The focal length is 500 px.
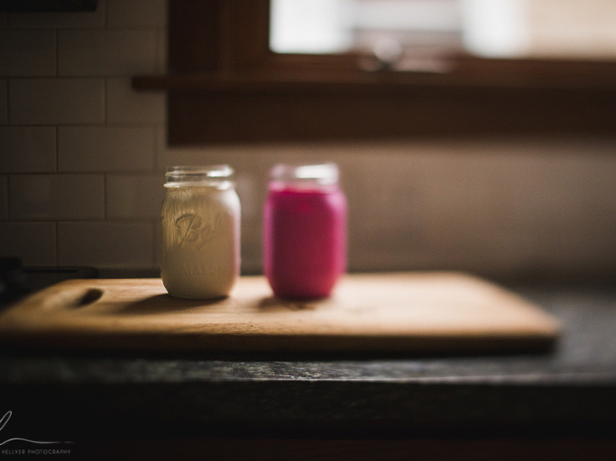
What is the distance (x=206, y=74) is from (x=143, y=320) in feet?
1.13

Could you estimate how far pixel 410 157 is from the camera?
906mm

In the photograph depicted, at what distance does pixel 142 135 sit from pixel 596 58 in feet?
2.72

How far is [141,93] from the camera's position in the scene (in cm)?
56

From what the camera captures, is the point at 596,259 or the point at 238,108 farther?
the point at 596,259

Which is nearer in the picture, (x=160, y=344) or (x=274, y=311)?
(x=160, y=344)

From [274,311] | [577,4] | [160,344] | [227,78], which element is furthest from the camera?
[577,4]

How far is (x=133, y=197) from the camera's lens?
0.53 m

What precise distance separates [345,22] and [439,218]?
0.64 meters

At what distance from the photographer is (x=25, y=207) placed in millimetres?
492

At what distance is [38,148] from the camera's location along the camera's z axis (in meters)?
0.50

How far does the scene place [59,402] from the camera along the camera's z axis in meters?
0.43

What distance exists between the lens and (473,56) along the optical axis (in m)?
0.91

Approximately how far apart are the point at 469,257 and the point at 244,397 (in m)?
0.61

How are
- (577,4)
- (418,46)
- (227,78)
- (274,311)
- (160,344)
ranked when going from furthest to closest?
(577,4), (418,46), (227,78), (274,311), (160,344)

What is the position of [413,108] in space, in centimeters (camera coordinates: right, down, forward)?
(18, -21, 87)

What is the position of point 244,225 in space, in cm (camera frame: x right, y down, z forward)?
(-10, -1, 78)

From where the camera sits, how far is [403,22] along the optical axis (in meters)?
0.96

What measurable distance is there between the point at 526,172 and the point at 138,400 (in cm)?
79

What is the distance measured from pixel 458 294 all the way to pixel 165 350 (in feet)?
1.38

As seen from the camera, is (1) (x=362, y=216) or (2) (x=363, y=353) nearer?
(2) (x=363, y=353)

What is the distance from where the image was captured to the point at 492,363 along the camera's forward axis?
51 cm

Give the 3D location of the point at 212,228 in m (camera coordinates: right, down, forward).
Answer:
(-0.11, 0.00, 0.57)
